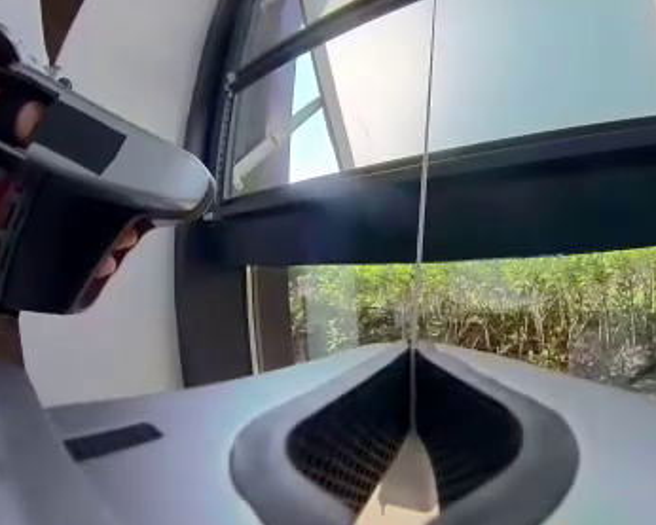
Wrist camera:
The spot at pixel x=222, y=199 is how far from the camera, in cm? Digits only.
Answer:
47.2
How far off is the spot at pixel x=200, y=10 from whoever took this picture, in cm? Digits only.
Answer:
46.7
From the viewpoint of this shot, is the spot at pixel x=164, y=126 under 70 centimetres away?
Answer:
yes
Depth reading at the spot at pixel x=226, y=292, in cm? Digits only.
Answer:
53.9
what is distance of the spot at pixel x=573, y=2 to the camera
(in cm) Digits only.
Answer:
25.3
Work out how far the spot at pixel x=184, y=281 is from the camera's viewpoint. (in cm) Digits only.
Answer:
49.7
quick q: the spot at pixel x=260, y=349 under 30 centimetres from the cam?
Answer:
no
